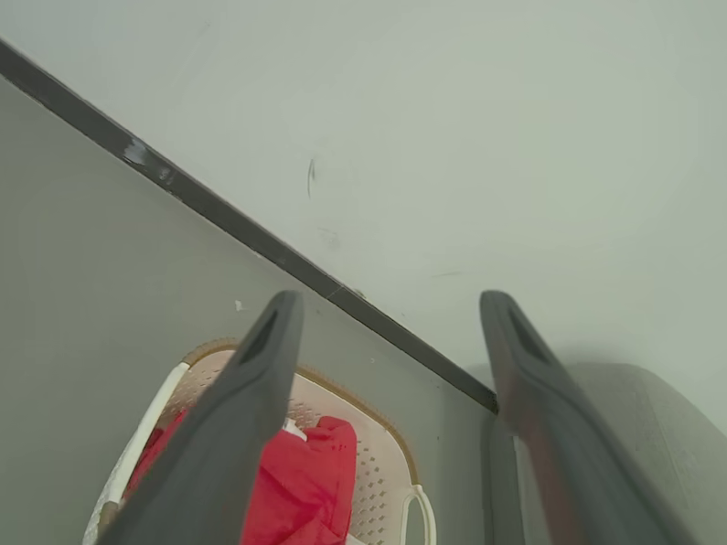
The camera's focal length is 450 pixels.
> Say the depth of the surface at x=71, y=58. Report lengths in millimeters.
555 millimeters
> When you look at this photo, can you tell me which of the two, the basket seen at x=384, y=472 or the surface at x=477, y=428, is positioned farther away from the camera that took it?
The surface at x=477, y=428
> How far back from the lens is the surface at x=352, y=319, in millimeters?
781 millimeters
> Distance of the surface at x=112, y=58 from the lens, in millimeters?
545 millimeters
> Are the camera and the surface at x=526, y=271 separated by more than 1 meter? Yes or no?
No
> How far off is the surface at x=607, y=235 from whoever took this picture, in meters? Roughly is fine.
0.59 meters
